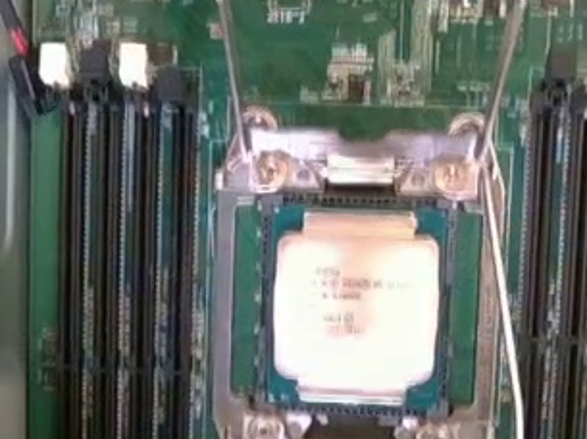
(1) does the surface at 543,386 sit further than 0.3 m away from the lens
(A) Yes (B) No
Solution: B
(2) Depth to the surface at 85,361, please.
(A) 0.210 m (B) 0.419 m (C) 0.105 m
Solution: A
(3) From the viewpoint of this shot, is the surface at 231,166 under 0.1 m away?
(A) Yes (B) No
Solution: B
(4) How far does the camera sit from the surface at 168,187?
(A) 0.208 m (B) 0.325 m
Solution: A
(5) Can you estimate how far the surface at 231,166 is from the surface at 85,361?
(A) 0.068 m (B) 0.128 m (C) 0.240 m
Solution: A
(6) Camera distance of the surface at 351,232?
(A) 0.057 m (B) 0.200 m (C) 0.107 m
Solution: B
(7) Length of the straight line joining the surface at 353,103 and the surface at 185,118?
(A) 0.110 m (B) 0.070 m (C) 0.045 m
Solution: C
